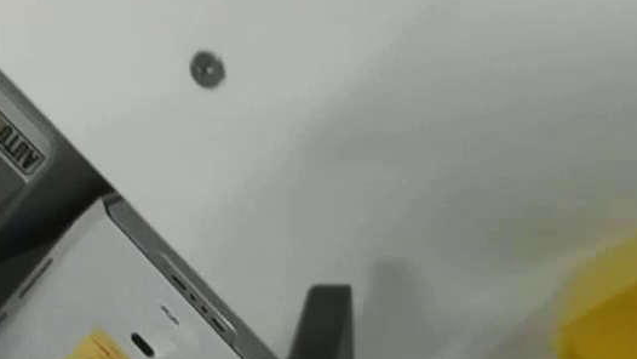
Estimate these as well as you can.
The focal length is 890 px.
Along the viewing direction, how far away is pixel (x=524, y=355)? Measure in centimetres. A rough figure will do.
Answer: 18
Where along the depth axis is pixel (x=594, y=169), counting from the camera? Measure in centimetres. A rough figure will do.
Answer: 17
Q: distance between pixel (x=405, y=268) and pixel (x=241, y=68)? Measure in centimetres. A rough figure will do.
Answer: 6
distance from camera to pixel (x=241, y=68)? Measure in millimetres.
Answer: 196
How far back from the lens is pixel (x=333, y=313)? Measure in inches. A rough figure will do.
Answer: 6
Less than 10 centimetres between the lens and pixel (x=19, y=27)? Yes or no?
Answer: no
